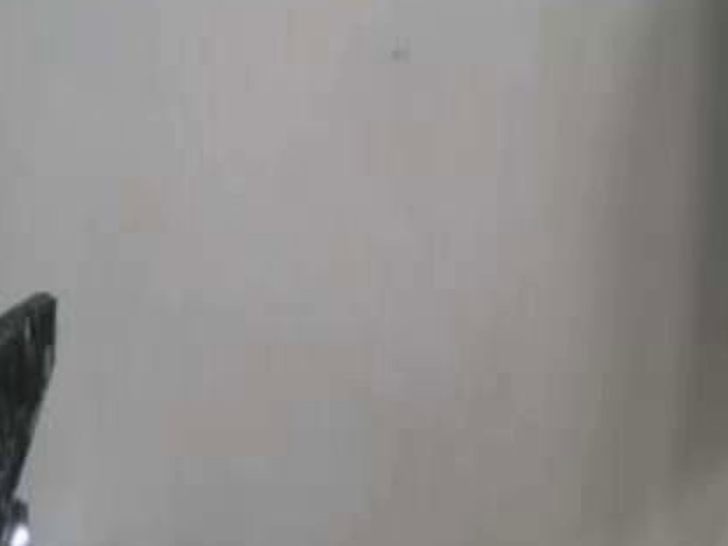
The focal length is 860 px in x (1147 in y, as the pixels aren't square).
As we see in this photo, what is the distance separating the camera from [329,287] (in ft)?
1.637

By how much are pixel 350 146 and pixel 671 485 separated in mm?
228

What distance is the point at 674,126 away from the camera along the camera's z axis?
45.7cm

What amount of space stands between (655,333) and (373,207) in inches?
6.41

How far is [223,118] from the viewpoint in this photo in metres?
0.500

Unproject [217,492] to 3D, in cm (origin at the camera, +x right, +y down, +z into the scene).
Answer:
(-9.2, 10.2, 52.5)

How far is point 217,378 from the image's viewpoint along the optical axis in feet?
1.696

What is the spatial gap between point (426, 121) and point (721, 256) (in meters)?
0.166

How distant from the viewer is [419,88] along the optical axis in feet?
1.567

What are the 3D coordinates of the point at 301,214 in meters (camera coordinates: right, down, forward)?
(-0.037, -0.025, 0.497)

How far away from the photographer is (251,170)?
50.0 cm

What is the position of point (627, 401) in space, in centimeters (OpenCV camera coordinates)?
(14.4, 5.4, 47.7)

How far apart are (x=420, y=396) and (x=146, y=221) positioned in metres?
0.183

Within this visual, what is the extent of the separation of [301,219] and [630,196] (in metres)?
0.182

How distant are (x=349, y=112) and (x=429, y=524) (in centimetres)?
18.6

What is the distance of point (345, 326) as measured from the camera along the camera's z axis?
500 millimetres

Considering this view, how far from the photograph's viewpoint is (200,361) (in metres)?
0.518

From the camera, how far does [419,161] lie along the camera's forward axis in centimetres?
48.2
